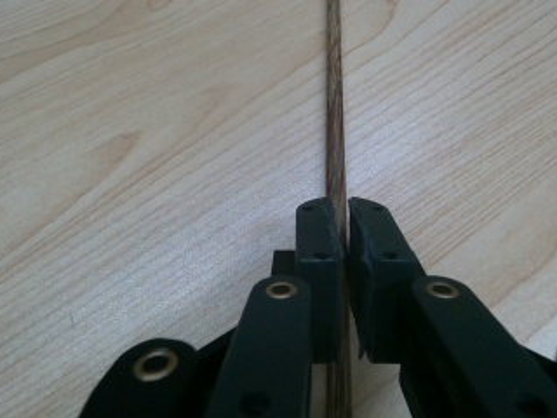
In camera coordinates, the point at (x=531, y=74) has a depth of 135 millimetres.
By my estimate, the point at (x=30, y=176) is 129 millimetres from the camera.
A straight line from the point at (x=315, y=87) to the point at (x=401, y=281) would be 87 millimetres long.
In this photo, of the point at (x=315, y=87) and the point at (x=152, y=237), the more distant one is the point at (x=315, y=87).
By my estimate, the point at (x=401, y=281) is 74 millimetres from the camera.
In this image, the depth of the point at (x=110, y=216) is roughly 121 millimetres.
